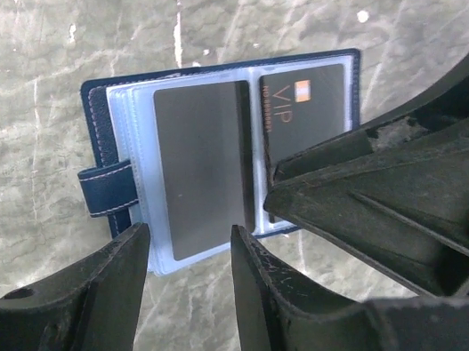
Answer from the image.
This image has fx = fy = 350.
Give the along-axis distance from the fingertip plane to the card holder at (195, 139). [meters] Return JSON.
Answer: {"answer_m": 0.05}
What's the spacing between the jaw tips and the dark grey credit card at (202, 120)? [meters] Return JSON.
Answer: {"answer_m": 0.06}
